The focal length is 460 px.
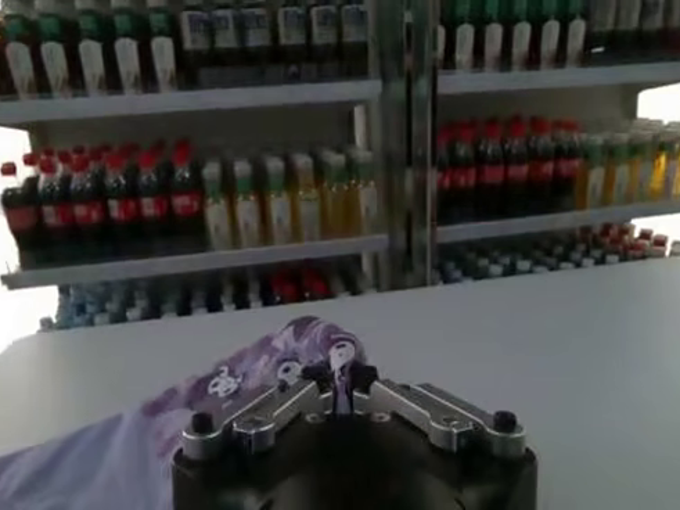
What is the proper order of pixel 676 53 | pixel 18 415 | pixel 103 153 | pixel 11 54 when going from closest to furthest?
pixel 18 415 → pixel 11 54 → pixel 103 153 → pixel 676 53

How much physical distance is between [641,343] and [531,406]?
6.56 inches

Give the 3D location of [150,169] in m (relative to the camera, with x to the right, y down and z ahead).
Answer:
(-0.424, -0.190, 0.995)

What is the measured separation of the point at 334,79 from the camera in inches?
42.00

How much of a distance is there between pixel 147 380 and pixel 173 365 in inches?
1.22

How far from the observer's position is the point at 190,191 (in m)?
1.018

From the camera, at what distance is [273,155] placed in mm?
1161

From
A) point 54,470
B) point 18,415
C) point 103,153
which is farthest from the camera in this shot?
point 103,153

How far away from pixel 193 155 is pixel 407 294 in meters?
0.764

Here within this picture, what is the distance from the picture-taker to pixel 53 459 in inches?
11.74

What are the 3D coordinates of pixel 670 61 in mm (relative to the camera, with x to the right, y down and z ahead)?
(851, -497, 1235)

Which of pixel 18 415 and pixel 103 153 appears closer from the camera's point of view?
pixel 18 415

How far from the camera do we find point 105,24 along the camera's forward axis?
3.074ft

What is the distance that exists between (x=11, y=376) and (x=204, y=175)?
2.204ft

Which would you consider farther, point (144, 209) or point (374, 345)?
point (144, 209)

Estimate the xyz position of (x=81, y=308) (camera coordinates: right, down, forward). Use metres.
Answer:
(-0.689, 0.141, 1.166)

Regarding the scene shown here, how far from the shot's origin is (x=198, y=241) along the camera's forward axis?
41.65 inches

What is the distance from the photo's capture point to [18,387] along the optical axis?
0.405m

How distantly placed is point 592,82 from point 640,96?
547 mm

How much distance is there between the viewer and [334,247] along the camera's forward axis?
1097 mm

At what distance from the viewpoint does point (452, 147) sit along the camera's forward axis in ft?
3.780

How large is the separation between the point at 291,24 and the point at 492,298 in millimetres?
776

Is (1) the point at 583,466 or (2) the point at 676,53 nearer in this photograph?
(1) the point at 583,466
